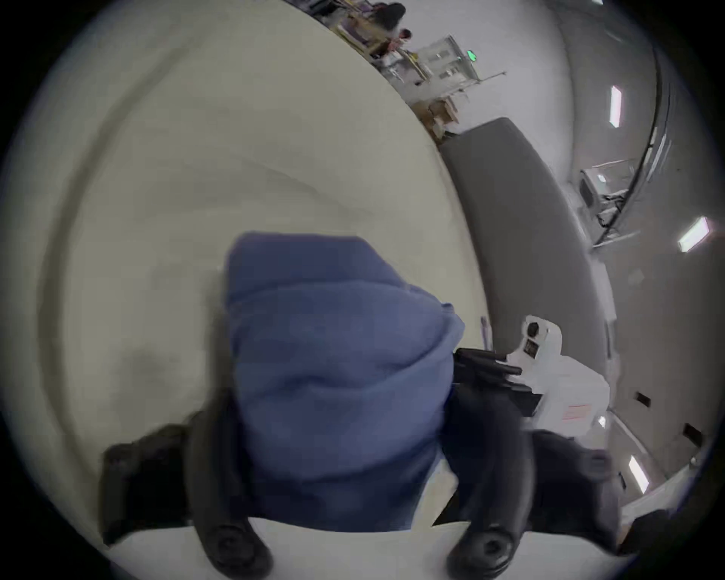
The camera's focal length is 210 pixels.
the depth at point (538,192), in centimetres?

67.5 cm

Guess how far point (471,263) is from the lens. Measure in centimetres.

69.2 cm

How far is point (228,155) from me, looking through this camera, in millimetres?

102 mm

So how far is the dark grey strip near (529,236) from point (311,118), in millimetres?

915 mm

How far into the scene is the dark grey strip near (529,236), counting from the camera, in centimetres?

70.1 cm

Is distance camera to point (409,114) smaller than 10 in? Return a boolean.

False

